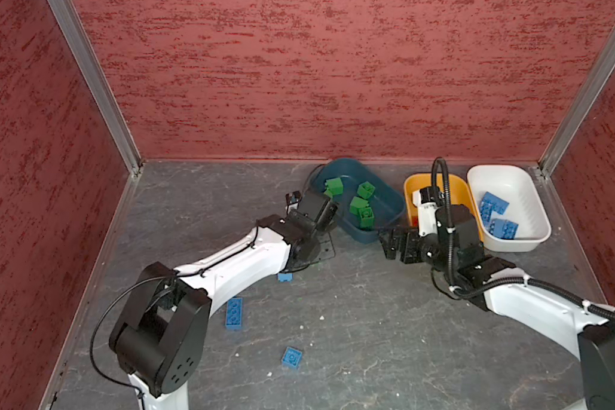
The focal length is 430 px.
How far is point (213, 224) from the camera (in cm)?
111.0
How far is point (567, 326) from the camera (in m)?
0.516
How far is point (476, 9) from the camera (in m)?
0.917
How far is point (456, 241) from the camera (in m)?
0.698
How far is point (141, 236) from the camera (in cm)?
108.6
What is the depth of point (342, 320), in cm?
94.0
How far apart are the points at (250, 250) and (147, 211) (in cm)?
64.6
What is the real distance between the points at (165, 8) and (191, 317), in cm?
72.8
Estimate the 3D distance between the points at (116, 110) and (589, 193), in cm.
122.8
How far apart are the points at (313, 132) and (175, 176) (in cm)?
40.6
